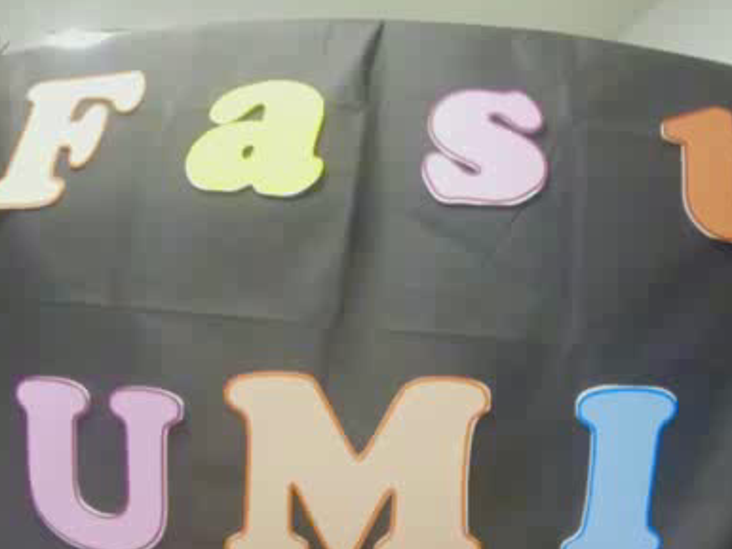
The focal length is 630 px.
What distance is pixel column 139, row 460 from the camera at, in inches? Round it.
around 32 in
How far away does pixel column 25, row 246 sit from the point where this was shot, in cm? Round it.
around 89 cm
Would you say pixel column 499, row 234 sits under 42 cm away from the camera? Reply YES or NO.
NO
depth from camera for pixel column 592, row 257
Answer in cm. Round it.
around 90 cm
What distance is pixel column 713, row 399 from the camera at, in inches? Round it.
around 33 in
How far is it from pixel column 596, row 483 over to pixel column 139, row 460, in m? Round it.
around 0.67 m
